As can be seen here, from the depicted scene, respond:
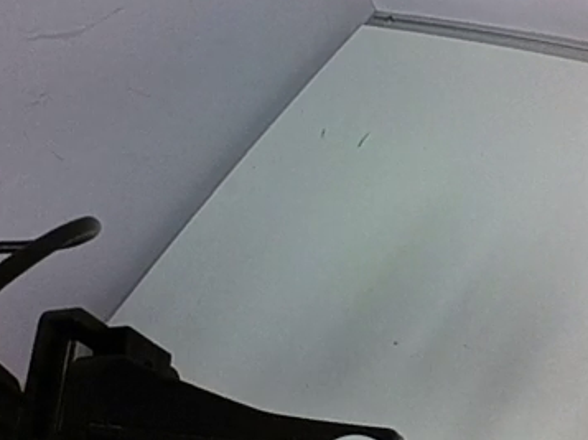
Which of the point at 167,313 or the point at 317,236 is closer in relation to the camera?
the point at 317,236

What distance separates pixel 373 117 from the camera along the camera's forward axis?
662 mm

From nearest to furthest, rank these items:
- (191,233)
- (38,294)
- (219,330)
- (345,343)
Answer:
1. (345,343)
2. (219,330)
3. (38,294)
4. (191,233)

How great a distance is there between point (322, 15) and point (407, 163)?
0.306 m

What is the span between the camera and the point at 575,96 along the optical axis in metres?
0.532

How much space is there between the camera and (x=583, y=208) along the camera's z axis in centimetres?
45.7

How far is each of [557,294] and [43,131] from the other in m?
0.540

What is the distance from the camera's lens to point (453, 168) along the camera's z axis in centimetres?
55.8

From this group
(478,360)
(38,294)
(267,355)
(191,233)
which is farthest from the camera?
(191,233)

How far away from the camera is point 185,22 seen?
2.127 ft

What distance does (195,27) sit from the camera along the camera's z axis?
0.659m

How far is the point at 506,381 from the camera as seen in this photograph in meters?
0.409

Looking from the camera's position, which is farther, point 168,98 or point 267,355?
point 168,98

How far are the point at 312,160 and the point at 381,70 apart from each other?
158mm

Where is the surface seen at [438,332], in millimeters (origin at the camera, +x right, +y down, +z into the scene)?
(121, 96, 464)

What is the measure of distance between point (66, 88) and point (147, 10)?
128 mm

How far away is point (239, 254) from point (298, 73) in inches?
11.44

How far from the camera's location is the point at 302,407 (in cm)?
48.7

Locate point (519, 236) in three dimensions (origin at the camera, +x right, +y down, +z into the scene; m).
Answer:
(0.200, 0.016, 0.477)

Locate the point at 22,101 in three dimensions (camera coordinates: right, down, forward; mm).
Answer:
(-295, -123, 557)

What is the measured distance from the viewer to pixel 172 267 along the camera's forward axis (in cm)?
68.1

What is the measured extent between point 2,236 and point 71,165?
11.4 centimetres

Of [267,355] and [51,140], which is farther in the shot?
[51,140]
